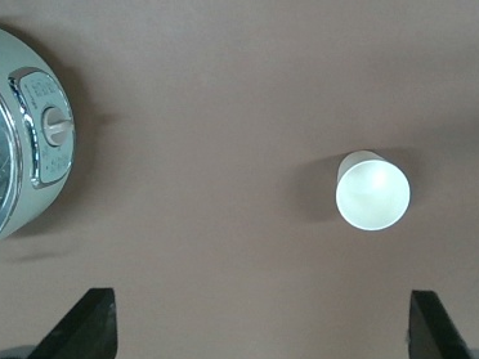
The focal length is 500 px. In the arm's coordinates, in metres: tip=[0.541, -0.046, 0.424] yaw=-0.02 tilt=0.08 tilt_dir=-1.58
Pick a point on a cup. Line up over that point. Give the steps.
Cup: pixel (371, 188)
Where the gripper would land: (284, 122)
Error right in the picture ≈ 0.089 m
Error up in the picture ≈ -0.059 m
Picture right, in the arm's axes = (cos(yaw), sin(yaw)) = (cos(-0.02), sin(-0.02)) = (1.000, -0.020)
Picture up, in the arm's axes = (-sin(yaw), cos(yaw)) = (0.020, 1.000)
Move = error right × picture right + error up × picture up = 0.089 × (1.000, -0.020) + (-0.059) × (0.020, 1.000) = (0.088, -0.061) m
Goal = tip + move = (0.541, -0.046) + (0.088, -0.061) = (0.629, -0.107) m
Length of the move = √(0.088² + (-0.061)²) = 0.107 m
Lined up already (within 0.02 m)? 0.107 ≥ 0.02, so no
